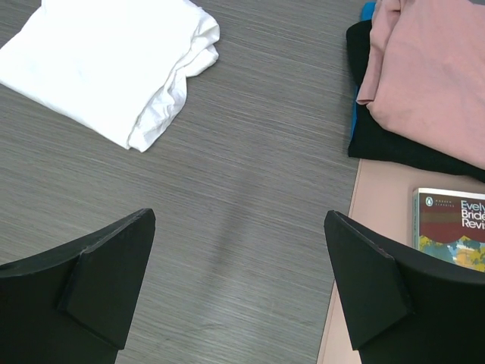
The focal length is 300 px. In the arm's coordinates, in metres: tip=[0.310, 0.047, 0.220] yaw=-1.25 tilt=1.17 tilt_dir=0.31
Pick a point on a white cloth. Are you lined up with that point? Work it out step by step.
White cloth: at (110, 64)
Going straight down, the gripper lands at: (239, 248)
Gap right in the image ≈ -0.162 m
Gap up in the image ≈ 0.220 m
Image right, in the arm's axes = (cos(yaw), sin(yaw)) = (cos(-1.25), sin(-1.25)) = (0.315, -0.949)
Image up, in the arm's axes = (-sin(yaw), cos(yaw)) = (0.949, 0.315)
Move = gap right * image right + gap up * image up = -0.162 * (0.315, -0.949) + 0.220 * (0.949, 0.315) = (0.158, 0.223) m
Target = tip + move = (0.310, 0.047) + (0.158, 0.223) = (0.468, 0.270) m
Distance to move = sqrt(0.158^2 + 0.223^2) = 0.273 m
Lined up (within 0.02 m)? 0.273 >= 0.02, so no
